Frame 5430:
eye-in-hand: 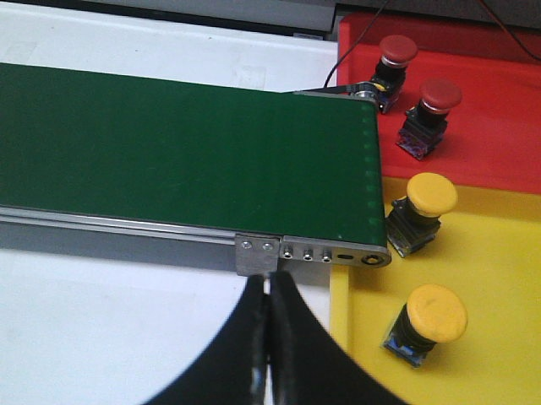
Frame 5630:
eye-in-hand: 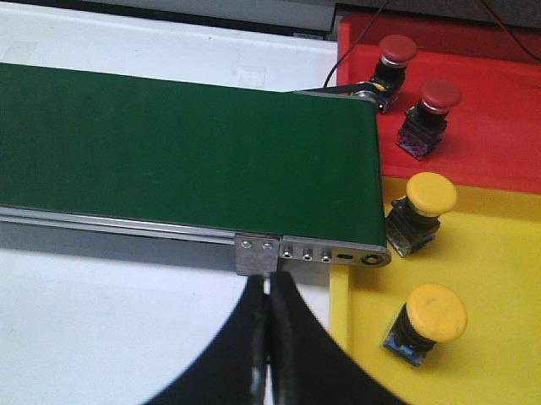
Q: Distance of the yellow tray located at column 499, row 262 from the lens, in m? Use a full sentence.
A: The photo places the yellow tray located at column 499, row 262 at a depth of 0.37 meters.
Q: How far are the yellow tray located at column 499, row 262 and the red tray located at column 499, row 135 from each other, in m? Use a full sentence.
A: From the yellow tray located at column 499, row 262 to the red tray located at column 499, row 135 it is 0.16 meters.
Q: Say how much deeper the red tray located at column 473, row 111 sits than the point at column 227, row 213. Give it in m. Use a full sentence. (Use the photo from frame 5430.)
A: Taking the point at column 227, row 213 as the reference, the red tray located at column 473, row 111 is farther away by 0.17 meters.
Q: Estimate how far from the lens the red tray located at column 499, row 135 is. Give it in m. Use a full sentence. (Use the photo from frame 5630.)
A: The range from the camera to the red tray located at column 499, row 135 is 0.46 meters.
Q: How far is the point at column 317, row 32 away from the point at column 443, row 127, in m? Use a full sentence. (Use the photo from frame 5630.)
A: The segment joining the point at column 317, row 32 and the point at column 443, row 127 has a length of 0.23 meters.
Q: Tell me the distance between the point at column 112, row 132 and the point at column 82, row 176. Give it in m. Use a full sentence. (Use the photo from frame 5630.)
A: The point at column 82, row 176 lies at a distance from the point at column 112, row 132 of about 0.05 meters.
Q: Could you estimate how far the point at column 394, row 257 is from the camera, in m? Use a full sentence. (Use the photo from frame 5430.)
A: The photo places the point at column 394, row 257 at a depth of 0.37 meters.
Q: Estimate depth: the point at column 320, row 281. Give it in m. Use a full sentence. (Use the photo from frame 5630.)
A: The distance from the camera to the point at column 320, row 281 is 0.36 meters.
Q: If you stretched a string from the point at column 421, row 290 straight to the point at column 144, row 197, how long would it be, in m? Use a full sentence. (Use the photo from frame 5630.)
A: The Euclidean distance from the point at column 421, row 290 to the point at column 144, row 197 measures 0.20 meters.
